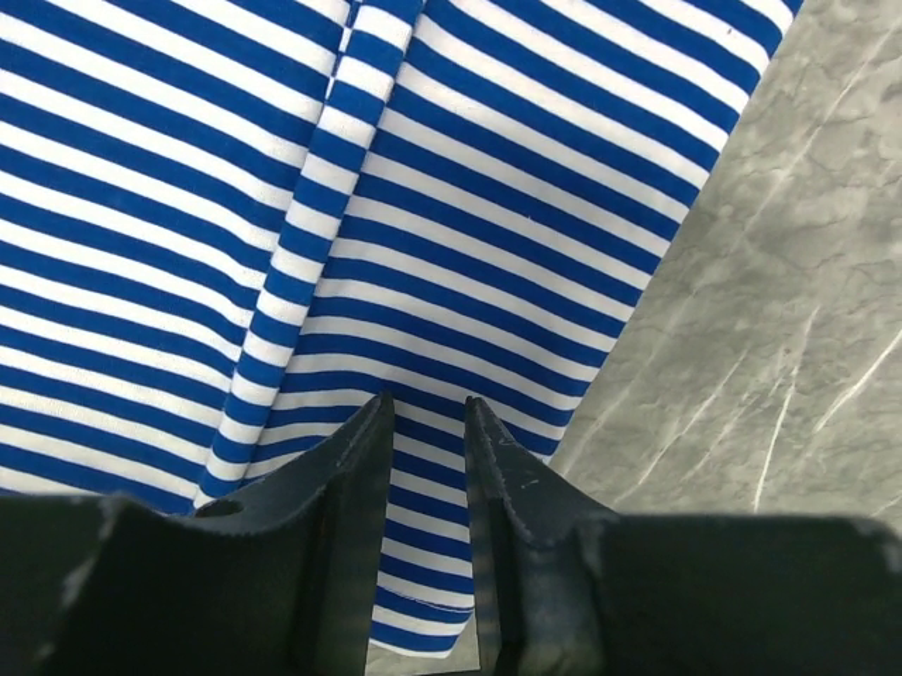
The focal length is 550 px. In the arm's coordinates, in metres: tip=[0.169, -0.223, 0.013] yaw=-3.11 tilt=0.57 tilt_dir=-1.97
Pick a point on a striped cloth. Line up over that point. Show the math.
Striped cloth: pixel (283, 210)
Going straight down, the gripper lands at: (425, 402)
Gap right in the image ≈ -0.032 m
Gap up in the image ≈ 0.052 m
Image right, in the arm's axes = (cos(yaw), sin(yaw)) = (cos(-3.11), sin(-3.11)) = (-1.000, -0.032)
Image up, in the arm's axes = (-sin(yaw), cos(yaw)) = (0.032, -1.000)
Move = gap right × image right + gap up × image up = -0.032 × (-1.000, -0.032) + 0.052 × (0.032, -1.000) = (0.034, -0.051) m
New position = tip + move = (0.169, -0.223) + (0.034, -0.051) = (0.203, -0.274) m
Distance to move = √(0.034² + (-0.051)²) = 0.061 m
Lined up to begin with (within 0.02 m)? 0.061 ≥ 0.02, so no
